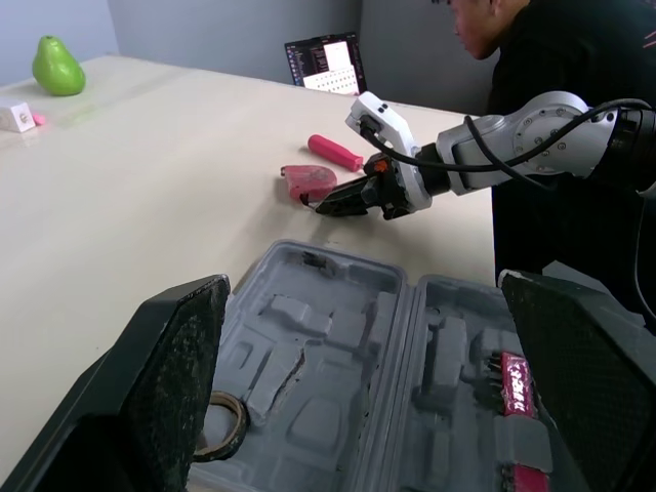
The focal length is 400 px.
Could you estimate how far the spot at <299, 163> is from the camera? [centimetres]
That's 50.7 cm.

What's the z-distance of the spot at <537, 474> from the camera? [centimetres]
Roughly 20.7 cm from the viewpoint.

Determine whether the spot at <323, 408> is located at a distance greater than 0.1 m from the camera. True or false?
True.

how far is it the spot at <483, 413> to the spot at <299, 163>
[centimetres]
Around 35.9 cm.

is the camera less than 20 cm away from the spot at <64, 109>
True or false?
False.

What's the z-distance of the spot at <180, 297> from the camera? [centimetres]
Close to 7.7 cm.

